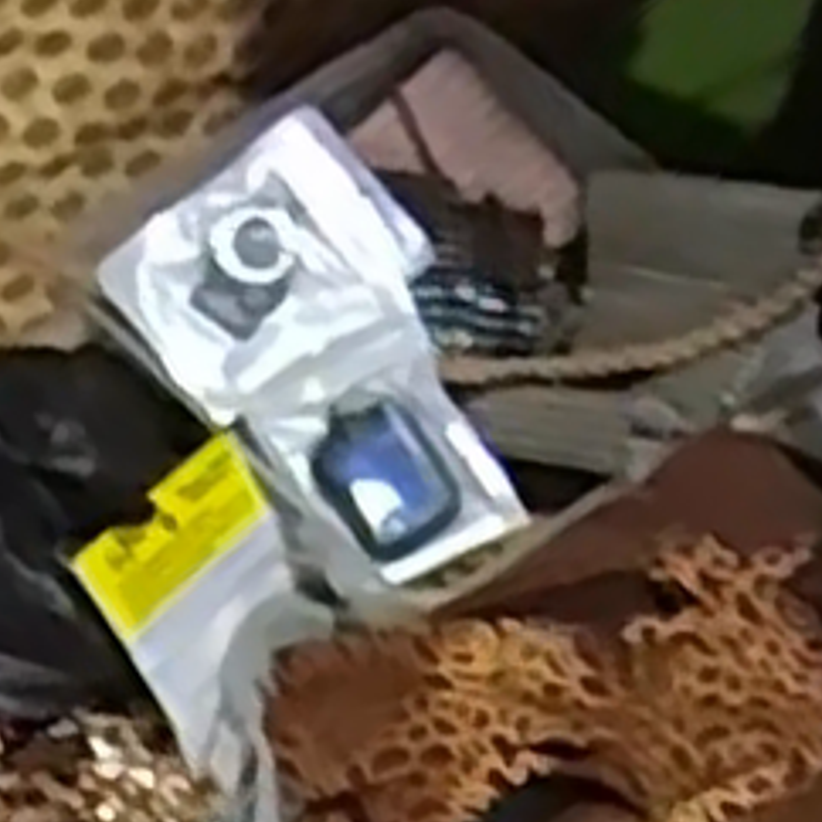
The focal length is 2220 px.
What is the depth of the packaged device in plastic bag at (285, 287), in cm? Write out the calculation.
Endpoints: (165, 385), (399, 204)
True span ≈ 10.3 cm
Apparent span = sqrt((399 - 165)^2 + (385 - 204)^2) = 296 px
Depth = focal length * true span / apparent span = 2220 * 10.3 / 296 = 77.2 cm
